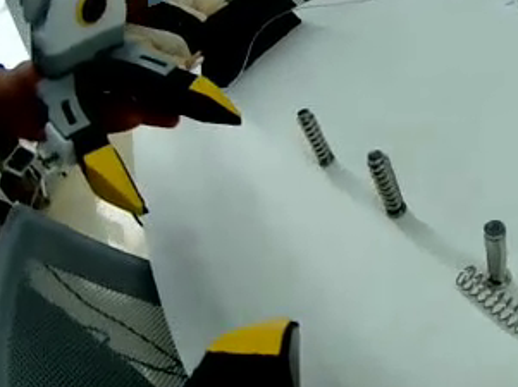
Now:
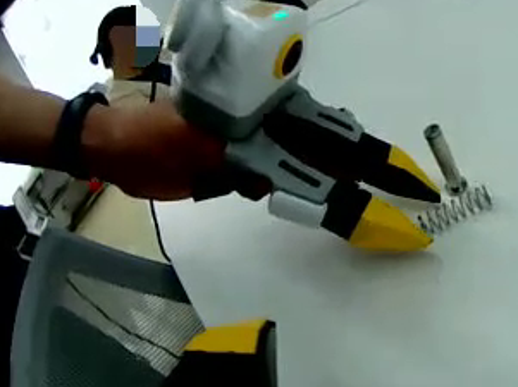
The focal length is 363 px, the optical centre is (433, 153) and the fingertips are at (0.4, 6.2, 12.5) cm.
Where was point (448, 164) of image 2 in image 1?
[498, 260]
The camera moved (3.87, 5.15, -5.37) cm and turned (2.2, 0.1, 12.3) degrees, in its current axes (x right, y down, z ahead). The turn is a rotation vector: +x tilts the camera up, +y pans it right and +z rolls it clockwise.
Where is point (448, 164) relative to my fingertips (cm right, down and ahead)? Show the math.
In image 1: (498, 260)
Lens distortion: small
Without the rotation = (498, 260) rotated by (-2.2, -0.1, -12.3) degrees = (521, 259)
Shift in y = 259 - 164 = 95 px
Pixels from centre = 259 - 153 = 106 px
Depth = (focal length * move down - pixels from centre * move ahead) / shift = (363 * 5.15 - 106 * (-5.37)) / 95 = (1869.45 - (-569.22)) / 95 = 2438.67 / 95 = 25.7 cm
Right of the camera = (x - centre x) * depth / focal length = (448 - 433) * 25.7 / 363 = 1.1 cm
Down from the camera = (y - centre y) * depth / focal length = (164 - 153) * 25.7 / 363 = 0.8 cm
From the fingertips = (right, down, depth) - fingertips = (1.1, 0.8, 25.7) - (0.4, 6.2, 12.5) = (0.7, -5.4, 13.2) cm
Is that point where the fingertips would close? no
